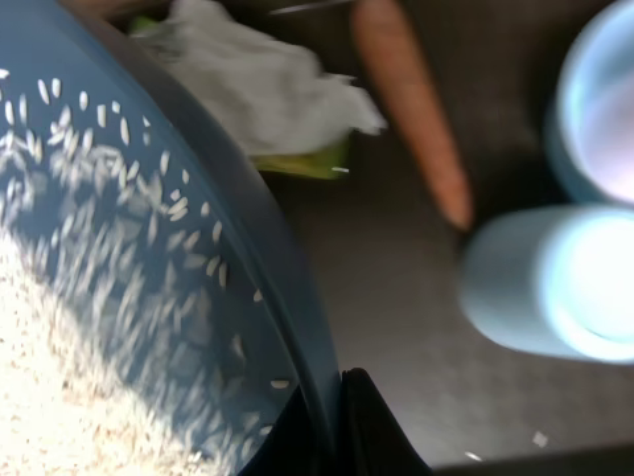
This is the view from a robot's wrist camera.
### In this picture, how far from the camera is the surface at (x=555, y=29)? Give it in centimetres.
24.4 cm.

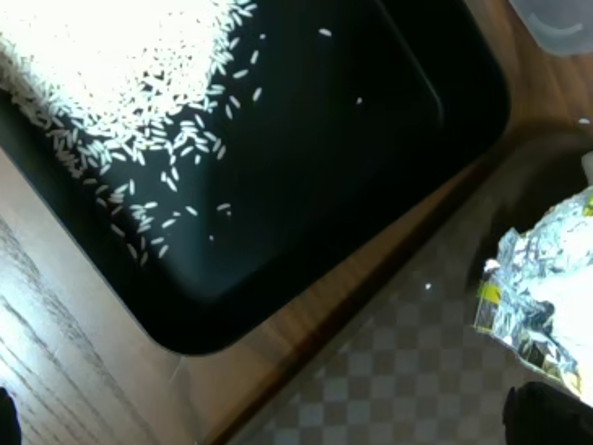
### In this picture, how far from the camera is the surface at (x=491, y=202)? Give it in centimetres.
28.1 cm.

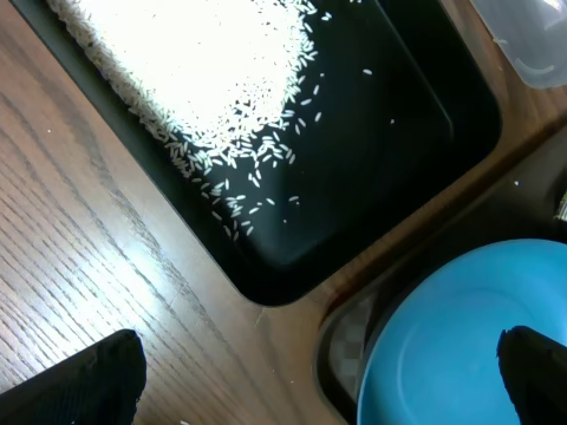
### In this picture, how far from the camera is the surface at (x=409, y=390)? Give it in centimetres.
26.4 cm.

